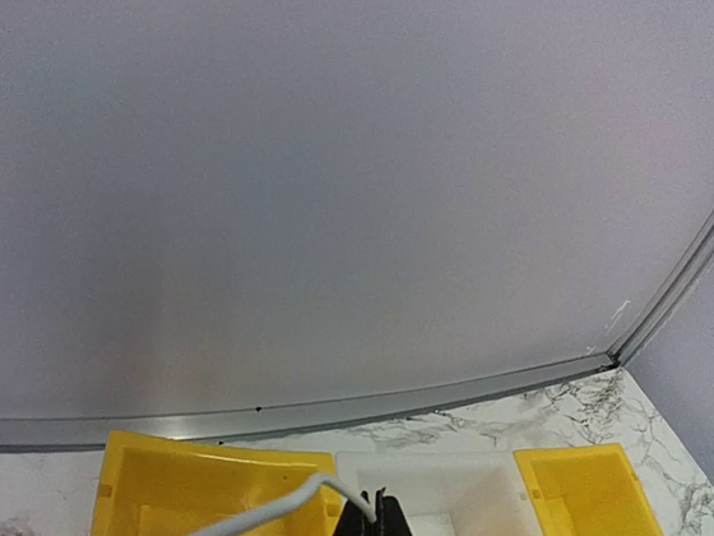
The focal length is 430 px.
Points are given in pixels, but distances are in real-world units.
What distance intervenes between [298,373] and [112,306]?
0.479 ft

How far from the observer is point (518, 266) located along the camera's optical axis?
0.328 metres

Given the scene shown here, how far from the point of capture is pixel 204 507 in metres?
0.224

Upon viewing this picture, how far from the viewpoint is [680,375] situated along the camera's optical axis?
0.489 meters

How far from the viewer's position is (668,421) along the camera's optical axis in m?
0.487

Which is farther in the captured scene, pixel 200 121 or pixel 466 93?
pixel 466 93

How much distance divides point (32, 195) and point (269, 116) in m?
0.117

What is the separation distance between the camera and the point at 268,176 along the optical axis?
20.2 centimetres

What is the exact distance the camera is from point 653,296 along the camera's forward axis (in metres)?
0.510

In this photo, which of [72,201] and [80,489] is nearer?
[72,201]

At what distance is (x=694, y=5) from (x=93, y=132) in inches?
15.40

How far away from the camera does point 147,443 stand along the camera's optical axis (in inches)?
7.23

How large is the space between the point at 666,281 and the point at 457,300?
0.395 meters

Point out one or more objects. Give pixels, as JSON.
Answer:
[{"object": "whitish cable", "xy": [246, 516]}]

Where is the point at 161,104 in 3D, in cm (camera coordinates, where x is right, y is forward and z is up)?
(-8.2, 16.0, 7.0)

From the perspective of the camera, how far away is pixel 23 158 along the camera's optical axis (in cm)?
14.6

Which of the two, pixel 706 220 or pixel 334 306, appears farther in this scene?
pixel 706 220

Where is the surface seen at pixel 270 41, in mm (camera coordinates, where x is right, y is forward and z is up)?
(-36, 161, 95)
